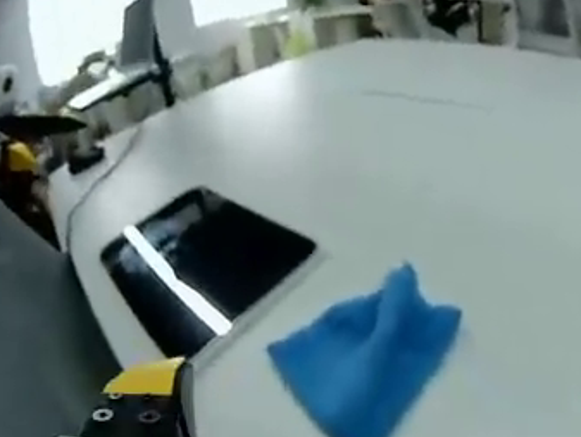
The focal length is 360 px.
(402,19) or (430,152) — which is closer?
(430,152)

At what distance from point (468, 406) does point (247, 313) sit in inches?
6.45

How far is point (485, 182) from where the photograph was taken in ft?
1.083

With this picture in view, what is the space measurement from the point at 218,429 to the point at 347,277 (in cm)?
14.8

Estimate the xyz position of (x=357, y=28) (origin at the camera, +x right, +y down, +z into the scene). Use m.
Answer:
(0.704, -2.283, 3.904)

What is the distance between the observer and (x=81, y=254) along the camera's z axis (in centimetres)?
40.2

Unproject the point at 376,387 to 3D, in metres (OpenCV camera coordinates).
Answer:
(0.043, 0.094, 0.181)

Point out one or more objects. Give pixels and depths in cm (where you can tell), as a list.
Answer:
- flat dark rectangular mirror [206, 258]
- crumpled blue cleaning cloth [364, 354]: 19.9 cm
- white table [574, 216]: 25.4 cm

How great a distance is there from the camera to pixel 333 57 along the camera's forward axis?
1030mm

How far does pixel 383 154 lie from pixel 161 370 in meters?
0.376

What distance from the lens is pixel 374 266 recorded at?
276 mm

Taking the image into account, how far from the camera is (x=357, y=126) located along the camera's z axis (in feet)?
1.681

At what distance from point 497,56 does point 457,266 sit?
0.821 meters

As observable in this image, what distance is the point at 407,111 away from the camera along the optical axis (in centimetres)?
53.2

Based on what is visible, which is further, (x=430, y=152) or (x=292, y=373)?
(x=430, y=152)

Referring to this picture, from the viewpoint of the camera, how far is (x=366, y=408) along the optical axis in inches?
6.80

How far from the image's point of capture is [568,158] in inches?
13.04

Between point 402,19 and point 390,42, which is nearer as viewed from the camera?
point 390,42
